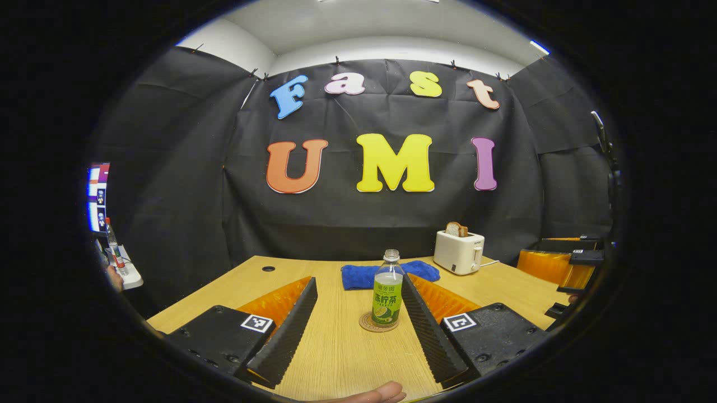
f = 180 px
From where this photo was taken, how far away is the bottle at (387, 289) (cm)?
=> Roughly 26.2 centimeters.
From where this photo was taken, how far away is point (240, 238) (cm)?
=> Roughly 68.4 centimeters.
From where this photo was taken, how far away is point (248, 135) (cm)?
=> Roughly 70.0 centimeters.
